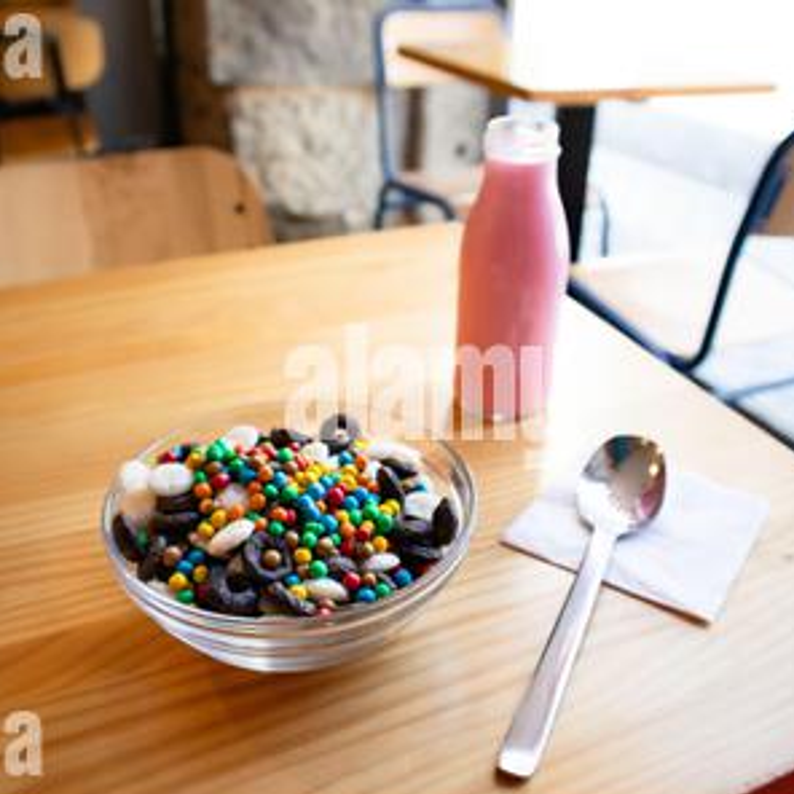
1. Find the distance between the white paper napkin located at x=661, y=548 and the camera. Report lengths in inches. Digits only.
25.3
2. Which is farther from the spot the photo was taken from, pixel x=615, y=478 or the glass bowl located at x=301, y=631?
pixel x=615, y=478
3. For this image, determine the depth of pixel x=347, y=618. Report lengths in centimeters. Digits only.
53.5
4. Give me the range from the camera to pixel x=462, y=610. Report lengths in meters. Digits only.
0.604
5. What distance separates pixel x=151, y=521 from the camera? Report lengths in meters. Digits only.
0.588
